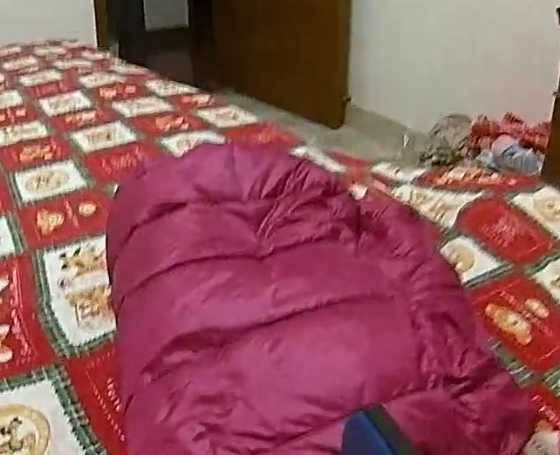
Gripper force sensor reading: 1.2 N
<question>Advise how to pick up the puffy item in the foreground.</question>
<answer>Pinch a thick fold gently and lift slowly.</answer>
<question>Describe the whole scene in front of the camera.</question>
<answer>A puffy magenta quilted item, which looks like a folded jacket, lies on a bed with a red and white checked bedspread printed with bears. Behind the bed are a brown door, pale walls and a pile of fabric.</answer>
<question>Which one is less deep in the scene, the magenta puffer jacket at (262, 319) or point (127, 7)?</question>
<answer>the magenta puffer jacket at (262, 319)</answer>
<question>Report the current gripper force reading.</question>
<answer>1.2 N</answer>
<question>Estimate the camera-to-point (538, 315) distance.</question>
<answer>roughly 0.40 m</answer>
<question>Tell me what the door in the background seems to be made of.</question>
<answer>The door seems to be made of wood.</answer>
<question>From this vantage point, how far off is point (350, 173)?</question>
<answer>roughly 0.64 m</answer>
